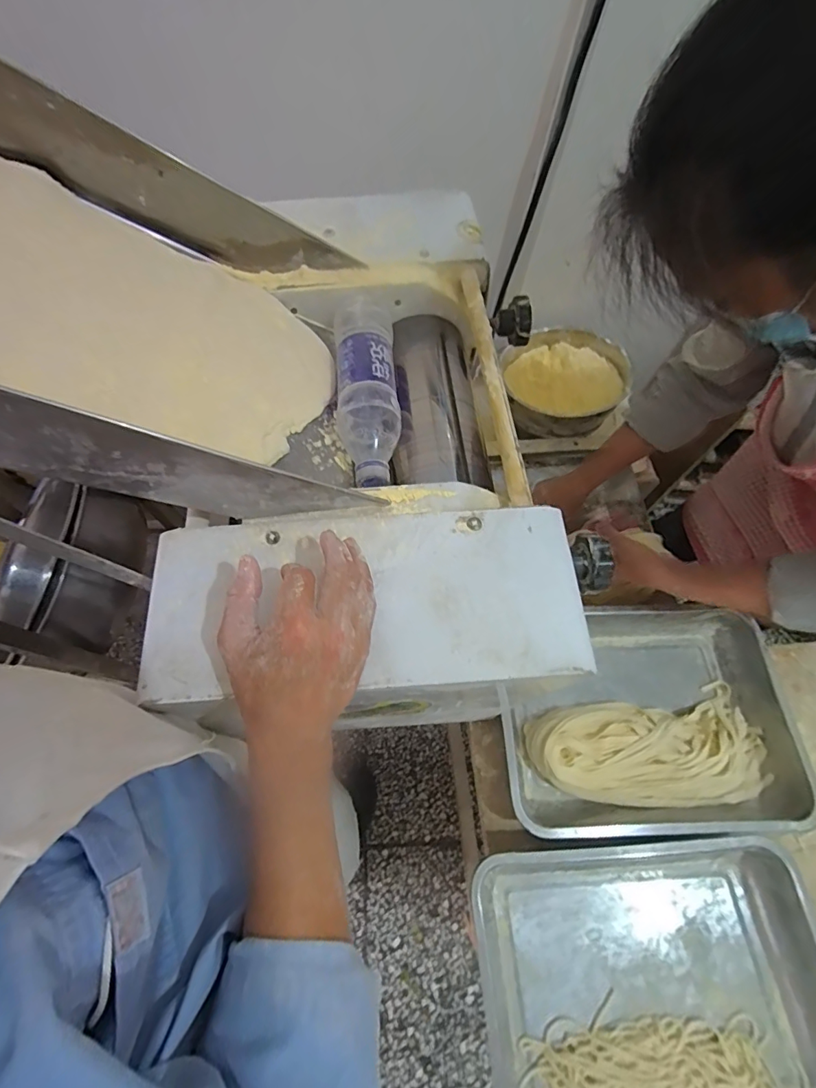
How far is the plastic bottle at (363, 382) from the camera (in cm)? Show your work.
Edge pixels: (364, 298), (369, 489)
Physical span ≈ 20.3 cm
Apparent span = √((369 - 364)² + (489 - 298)²) = 191 px
Focal length ≈ 460 px
Distance from the camera = focal length · physical span / apparent span = 460 · 20.3 / 191 = 48.9 cm
